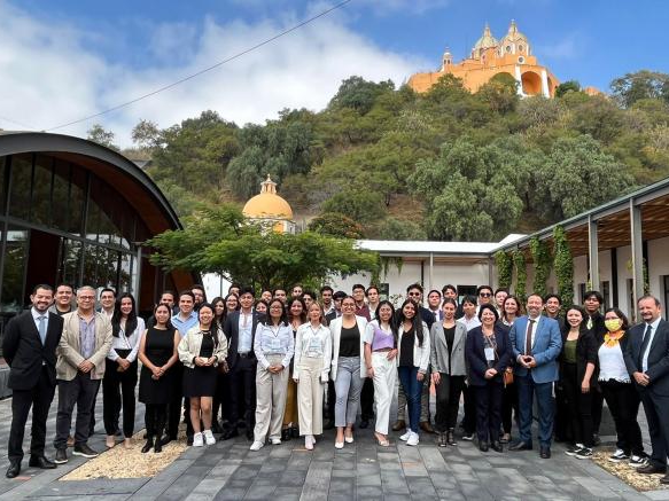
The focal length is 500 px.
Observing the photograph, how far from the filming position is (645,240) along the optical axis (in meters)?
15.5

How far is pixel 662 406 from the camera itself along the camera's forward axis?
13.1 ft

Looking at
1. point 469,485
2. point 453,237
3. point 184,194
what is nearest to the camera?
point 469,485

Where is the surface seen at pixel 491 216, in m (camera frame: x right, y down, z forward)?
(11.30, -2.47, 35.59)

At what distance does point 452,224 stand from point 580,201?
9514 millimetres

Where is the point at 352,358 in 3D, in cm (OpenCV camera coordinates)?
(19, 109, 504)

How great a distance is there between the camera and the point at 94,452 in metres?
4.76

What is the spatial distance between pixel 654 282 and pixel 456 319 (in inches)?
491

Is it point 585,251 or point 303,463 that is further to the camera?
point 585,251

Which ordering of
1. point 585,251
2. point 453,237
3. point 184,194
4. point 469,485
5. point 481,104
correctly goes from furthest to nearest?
1. point 481,104
2. point 184,194
3. point 453,237
4. point 585,251
5. point 469,485

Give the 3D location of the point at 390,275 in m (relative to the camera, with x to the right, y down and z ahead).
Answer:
(2.51, 1.12, 22.14)

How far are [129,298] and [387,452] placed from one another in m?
2.98

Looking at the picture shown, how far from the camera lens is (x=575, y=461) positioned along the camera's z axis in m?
4.51

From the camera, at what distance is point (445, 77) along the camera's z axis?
227ft

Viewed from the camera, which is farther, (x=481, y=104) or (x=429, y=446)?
(x=481, y=104)

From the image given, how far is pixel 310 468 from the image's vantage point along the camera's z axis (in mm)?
4257

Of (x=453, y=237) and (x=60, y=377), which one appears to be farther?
(x=453, y=237)

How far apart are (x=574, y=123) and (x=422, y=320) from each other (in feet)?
161

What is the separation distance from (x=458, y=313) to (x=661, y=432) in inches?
91.3

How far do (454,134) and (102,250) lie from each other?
1740 inches

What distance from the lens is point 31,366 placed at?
13.9 feet

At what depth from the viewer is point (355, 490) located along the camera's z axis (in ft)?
12.3

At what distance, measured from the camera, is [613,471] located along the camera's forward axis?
4219 millimetres
